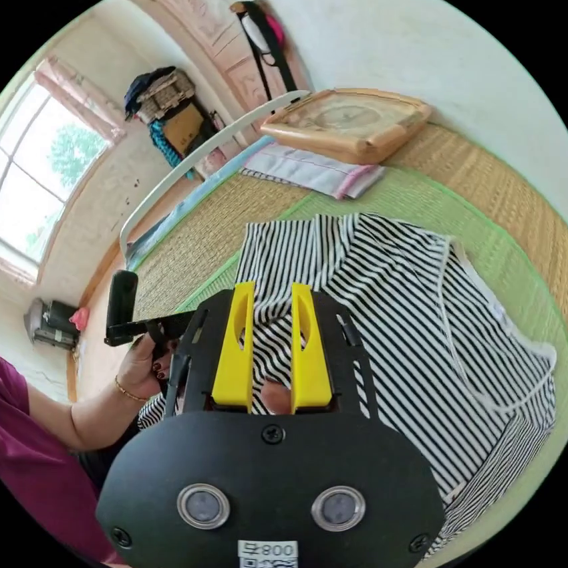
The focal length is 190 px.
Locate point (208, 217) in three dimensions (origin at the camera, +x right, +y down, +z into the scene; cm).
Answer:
(-20.5, -18.2, 46.6)

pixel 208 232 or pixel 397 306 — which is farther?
pixel 208 232

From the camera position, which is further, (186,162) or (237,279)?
(186,162)

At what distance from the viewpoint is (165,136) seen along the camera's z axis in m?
1.344

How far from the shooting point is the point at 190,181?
2.148 m

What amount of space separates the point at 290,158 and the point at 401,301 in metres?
0.406

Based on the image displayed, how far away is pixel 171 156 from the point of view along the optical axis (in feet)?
5.161

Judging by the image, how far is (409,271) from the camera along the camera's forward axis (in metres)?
0.235

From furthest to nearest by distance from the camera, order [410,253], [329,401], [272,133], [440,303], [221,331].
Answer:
[272,133] > [410,253] > [440,303] > [221,331] > [329,401]

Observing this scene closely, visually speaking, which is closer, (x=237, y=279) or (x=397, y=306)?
(x=397, y=306)

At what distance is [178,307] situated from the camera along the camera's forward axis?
1.220 feet

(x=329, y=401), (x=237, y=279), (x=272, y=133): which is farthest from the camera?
(x=272, y=133)

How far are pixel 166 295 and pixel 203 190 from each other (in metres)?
0.360

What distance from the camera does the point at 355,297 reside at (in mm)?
250

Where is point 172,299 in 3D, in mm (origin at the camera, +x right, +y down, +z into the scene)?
(-262, 36, 392)

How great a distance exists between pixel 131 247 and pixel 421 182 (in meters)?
0.888

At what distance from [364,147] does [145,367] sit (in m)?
0.485

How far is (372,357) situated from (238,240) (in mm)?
331

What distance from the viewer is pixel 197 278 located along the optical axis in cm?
38.9

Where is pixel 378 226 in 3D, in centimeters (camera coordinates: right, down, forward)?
(15.2, -9.2, 27.1)

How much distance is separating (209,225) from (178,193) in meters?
2.428

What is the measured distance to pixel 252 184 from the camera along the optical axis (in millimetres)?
454

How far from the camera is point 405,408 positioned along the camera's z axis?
175mm
